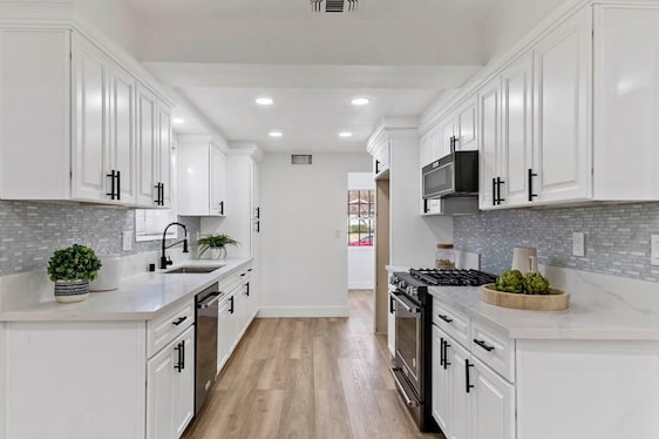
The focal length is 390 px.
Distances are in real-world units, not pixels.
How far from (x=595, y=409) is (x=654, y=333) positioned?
36cm

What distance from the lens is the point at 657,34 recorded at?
5.16 feet

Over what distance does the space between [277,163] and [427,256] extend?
9.08 feet

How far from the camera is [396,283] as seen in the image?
325 centimetres

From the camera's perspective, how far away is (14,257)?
181cm

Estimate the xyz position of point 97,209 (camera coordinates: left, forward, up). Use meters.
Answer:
(1.53, 2.55, 0.06)

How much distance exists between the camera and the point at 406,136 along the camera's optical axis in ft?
12.9

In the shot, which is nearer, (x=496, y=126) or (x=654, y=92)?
(x=654, y=92)

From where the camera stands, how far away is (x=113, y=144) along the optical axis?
2068 millimetres

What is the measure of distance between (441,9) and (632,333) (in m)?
1.80

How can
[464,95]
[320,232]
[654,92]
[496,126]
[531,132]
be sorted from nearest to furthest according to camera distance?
[654,92]
[531,132]
[496,126]
[464,95]
[320,232]

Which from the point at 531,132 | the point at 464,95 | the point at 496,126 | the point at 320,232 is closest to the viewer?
the point at 531,132

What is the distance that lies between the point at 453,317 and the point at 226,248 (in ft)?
10.9

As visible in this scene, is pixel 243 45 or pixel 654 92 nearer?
pixel 654 92

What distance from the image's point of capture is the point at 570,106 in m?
1.67

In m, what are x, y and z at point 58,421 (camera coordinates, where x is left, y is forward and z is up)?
(1.21, 1.71, -0.90)

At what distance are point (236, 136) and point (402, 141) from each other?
2023 millimetres

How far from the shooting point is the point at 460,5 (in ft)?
7.04

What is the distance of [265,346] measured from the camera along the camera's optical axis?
13.9 ft

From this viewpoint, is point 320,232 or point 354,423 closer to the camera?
point 354,423

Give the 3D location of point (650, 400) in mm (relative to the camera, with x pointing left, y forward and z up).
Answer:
(-1225, 1513, -694)

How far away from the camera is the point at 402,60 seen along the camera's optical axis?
2.30 m

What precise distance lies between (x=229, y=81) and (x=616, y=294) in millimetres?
2391
